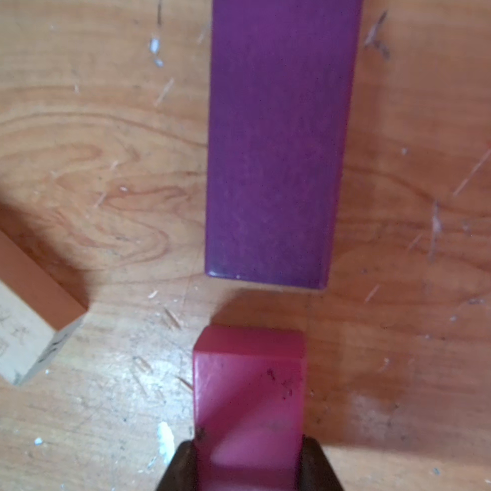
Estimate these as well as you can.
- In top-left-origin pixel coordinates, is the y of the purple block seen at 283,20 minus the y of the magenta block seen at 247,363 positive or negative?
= negative
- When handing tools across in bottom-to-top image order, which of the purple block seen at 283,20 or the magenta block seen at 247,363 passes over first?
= the magenta block
